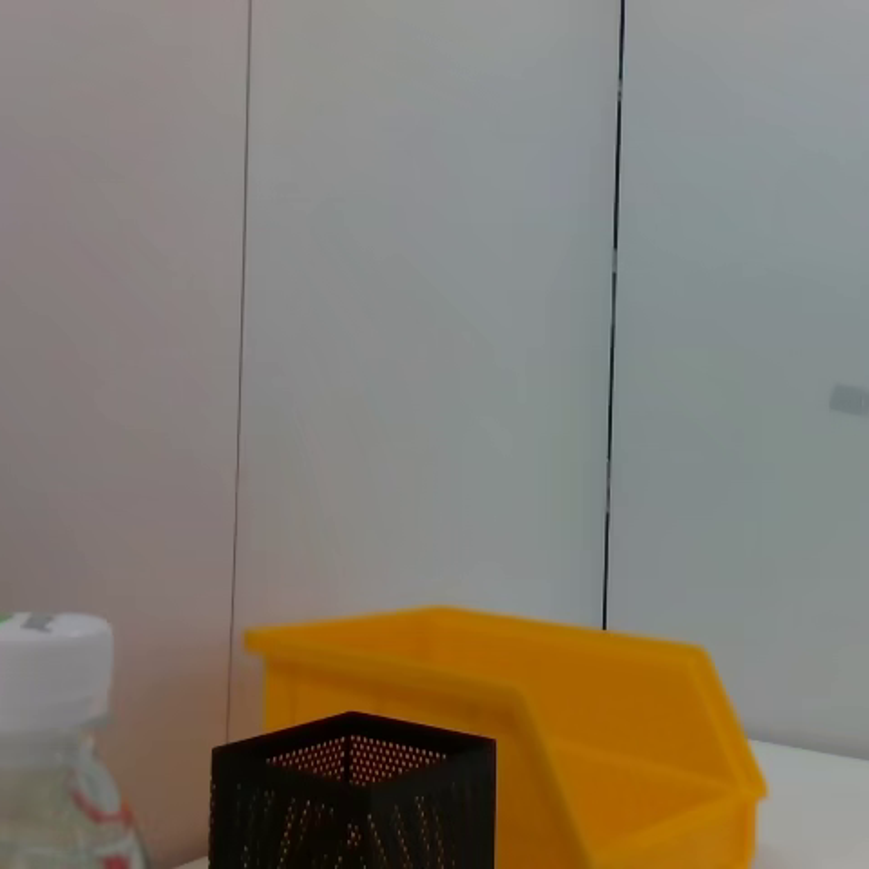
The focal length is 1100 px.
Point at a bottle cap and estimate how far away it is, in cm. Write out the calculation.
Location: (22, 661)
Edges: (23, 612), (23, 732)
Size in the image = 732 - 612 = 120 px
True size ≈ 2.3 cm
Depth = focal length × true size / size in the image = 1100 × 2.3 / 120 = 21.1 cm
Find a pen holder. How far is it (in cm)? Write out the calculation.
Location: (350, 797)
Edges: (210, 790), (496, 790)
Size in the image = 496 - 210 = 286 px
True size ≈ 9.6 cm
Depth = focal length × true size / size in the image = 1100 × 9.6 / 286 = 36.9 cm
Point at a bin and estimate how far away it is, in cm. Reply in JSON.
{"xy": [531, 723], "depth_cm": 42.9}
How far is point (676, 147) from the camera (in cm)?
89.3
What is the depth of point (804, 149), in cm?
83.8
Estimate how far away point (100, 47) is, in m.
0.534
